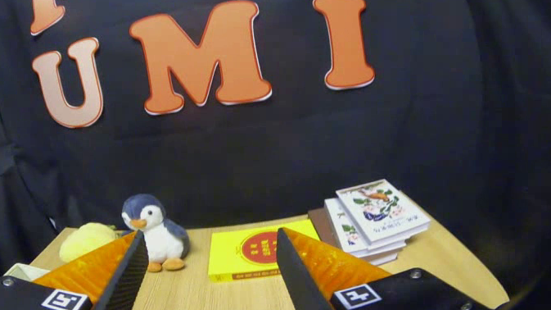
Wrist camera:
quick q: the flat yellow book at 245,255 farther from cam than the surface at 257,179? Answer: No
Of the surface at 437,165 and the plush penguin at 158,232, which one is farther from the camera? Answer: The surface at 437,165
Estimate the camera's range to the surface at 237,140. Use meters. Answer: About 0.724 m
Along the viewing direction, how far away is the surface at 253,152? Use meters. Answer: About 0.742 m
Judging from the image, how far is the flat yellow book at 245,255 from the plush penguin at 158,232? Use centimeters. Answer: About 20.0 cm
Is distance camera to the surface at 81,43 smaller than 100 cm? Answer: Yes
